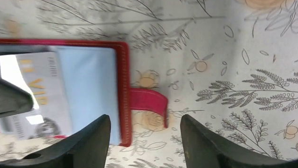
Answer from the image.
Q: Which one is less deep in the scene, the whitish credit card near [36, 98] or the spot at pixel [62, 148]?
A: the spot at pixel [62, 148]
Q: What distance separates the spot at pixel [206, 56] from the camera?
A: 16.9 centimetres
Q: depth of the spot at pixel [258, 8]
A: 15.2 centimetres
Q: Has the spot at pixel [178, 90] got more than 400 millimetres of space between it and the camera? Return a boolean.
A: false
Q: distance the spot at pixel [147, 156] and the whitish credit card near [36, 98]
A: 12.5 centimetres
